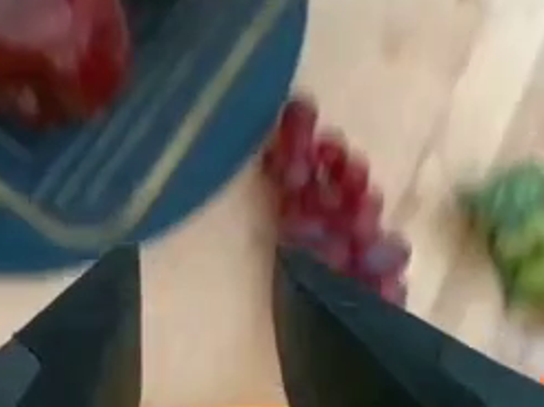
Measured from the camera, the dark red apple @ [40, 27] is 0.26 m away.
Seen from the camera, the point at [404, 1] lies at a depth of 0.47 m.
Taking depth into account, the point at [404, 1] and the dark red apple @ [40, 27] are 0.28 m apart.
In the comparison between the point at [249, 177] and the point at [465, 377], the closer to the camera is the point at [465, 377].
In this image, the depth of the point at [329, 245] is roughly 0.35 m.
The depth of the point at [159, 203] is 0.35 m.
